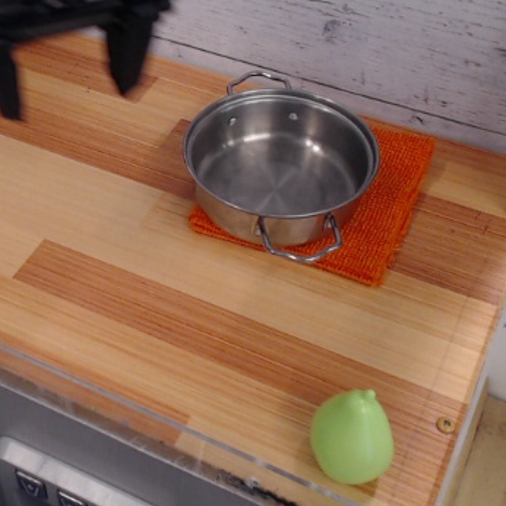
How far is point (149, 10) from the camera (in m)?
0.388
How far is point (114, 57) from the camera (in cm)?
42.3
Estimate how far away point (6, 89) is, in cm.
39.2
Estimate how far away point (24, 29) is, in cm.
38.3
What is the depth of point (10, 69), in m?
0.384
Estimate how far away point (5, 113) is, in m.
0.402
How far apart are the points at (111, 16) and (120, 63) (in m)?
0.027
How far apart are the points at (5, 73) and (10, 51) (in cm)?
1.2
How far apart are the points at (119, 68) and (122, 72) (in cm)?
0.4
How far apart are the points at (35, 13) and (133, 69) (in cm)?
5.2
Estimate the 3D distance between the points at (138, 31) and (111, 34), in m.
0.027
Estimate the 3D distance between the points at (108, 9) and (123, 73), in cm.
3.5
